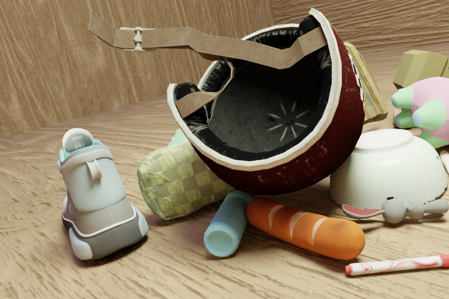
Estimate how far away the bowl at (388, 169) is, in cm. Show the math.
Opposite edges: (330, 179), (443, 165)
Actual span ≈ 15.3 cm
Apparent span = √((443 − 330)² + (179 − 165)²) = 114 px
Focal length ≈ 400 px
Depth = focal length × actual span / apparent span = 400 × 15.3 / 114 = 53.7 cm
